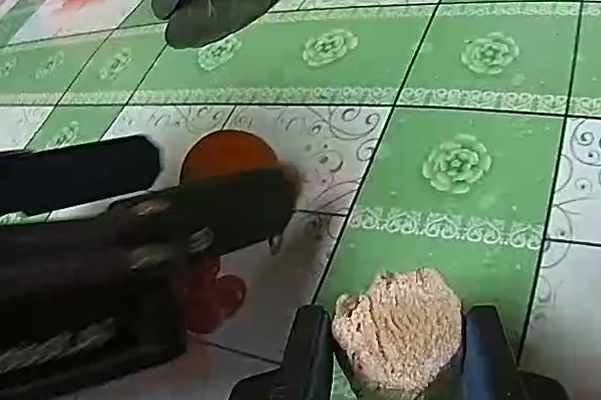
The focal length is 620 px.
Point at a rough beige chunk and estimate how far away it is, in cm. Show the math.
Pixel: (399, 333)
Opposite edges: (335, 340), (461, 340)
Size in the image = 461 - 335 = 126 px
Actual size ≈ 2.4 cm
Distance = focal length * actual size / size in the image = 620 * 2.4 / 126 = 11.8 cm
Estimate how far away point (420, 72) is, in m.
0.221
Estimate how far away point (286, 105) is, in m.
0.231
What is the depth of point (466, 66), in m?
0.216
